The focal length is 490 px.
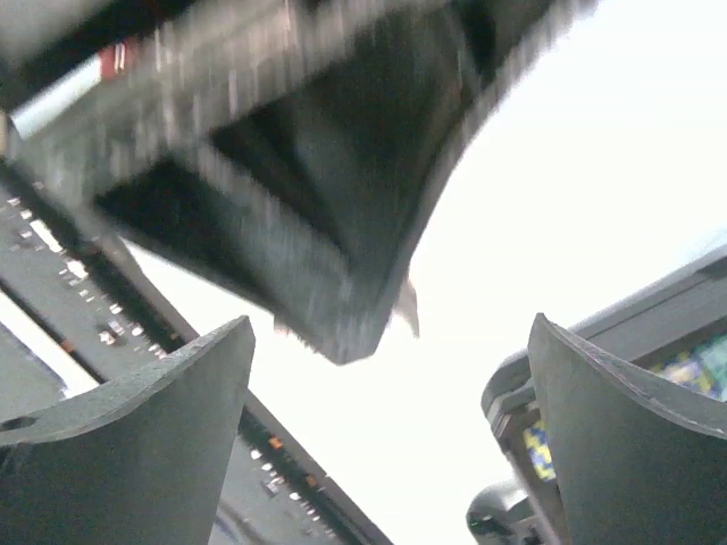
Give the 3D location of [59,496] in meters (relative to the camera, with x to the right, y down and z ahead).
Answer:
(-0.039, 0.029, 0.065)

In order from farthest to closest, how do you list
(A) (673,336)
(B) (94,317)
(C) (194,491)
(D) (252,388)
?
(D) (252,388) → (B) (94,317) → (A) (673,336) → (C) (194,491)

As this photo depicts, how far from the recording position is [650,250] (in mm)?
299

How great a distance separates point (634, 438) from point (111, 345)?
0.304m

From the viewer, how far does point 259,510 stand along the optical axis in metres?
0.362

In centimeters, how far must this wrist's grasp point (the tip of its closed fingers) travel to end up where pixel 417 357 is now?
18.0

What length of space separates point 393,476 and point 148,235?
1.066 ft

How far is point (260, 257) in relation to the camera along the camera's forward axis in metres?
0.092

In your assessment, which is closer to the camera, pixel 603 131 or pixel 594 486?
pixel 594 486

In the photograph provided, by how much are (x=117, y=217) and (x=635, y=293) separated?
1.047ft

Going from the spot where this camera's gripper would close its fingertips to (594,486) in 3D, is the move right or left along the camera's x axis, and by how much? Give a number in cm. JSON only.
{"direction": "right", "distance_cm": 4.0}

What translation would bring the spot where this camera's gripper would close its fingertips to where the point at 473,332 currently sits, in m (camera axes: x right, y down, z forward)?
(0.064, 0.022, 0.167)

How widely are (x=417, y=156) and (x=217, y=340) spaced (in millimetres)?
74

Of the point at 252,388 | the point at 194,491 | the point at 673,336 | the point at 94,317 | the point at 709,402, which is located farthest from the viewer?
the point at 252,388

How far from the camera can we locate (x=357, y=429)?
34.2cm

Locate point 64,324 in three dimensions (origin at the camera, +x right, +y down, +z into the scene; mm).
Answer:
(-178, 31, 303)

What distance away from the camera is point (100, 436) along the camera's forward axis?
74mm

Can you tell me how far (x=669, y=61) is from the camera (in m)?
0.258

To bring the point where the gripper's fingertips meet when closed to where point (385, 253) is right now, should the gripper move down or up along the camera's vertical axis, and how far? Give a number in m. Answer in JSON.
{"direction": "up", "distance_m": 0.021}

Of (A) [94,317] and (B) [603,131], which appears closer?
(B) [603,131]

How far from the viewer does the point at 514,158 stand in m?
0.276

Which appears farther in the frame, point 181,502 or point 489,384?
point 489,384

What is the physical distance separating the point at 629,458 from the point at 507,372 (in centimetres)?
23.3

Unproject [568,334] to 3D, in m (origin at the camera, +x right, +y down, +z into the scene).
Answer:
(0.052, 0.016, 0.121)

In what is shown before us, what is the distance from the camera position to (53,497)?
6.4 cm

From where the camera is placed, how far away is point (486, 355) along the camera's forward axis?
1.062ft

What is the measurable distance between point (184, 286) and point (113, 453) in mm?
233
